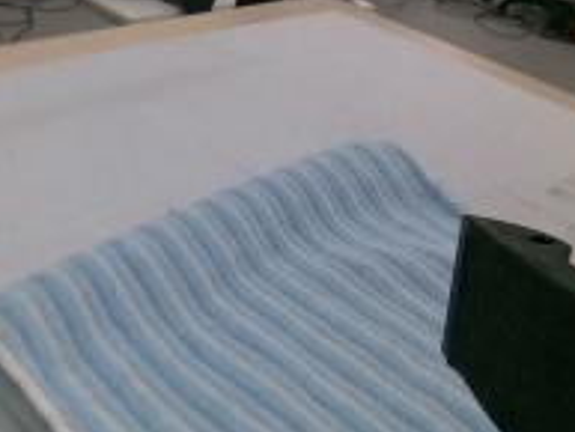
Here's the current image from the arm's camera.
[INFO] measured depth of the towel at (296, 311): 28.4 centimetres
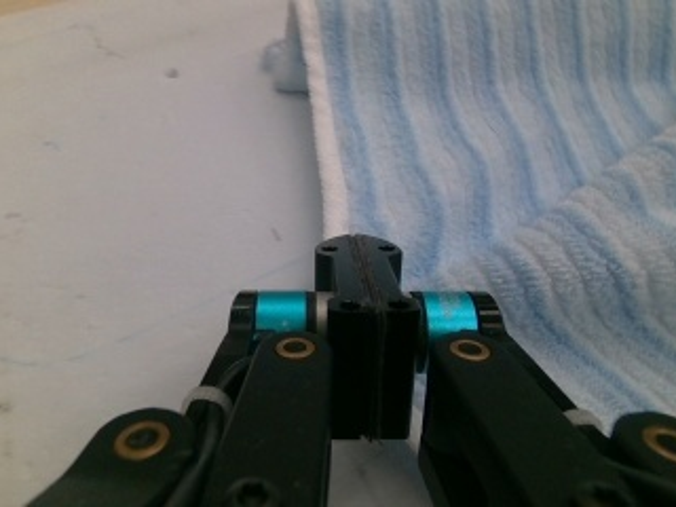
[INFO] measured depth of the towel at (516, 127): 17.1 centimetres
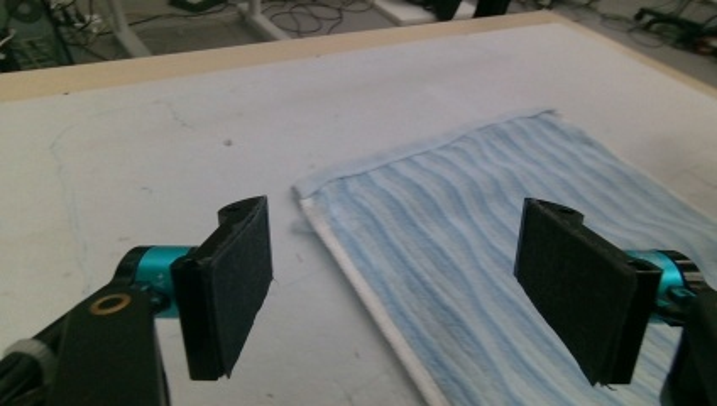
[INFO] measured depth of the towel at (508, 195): 24.6 centimetres
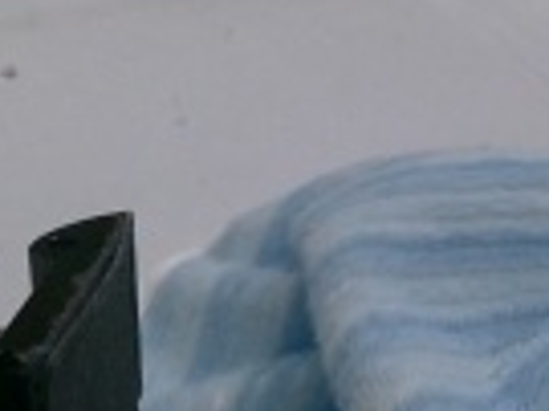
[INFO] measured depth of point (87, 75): 29.1 centimetres
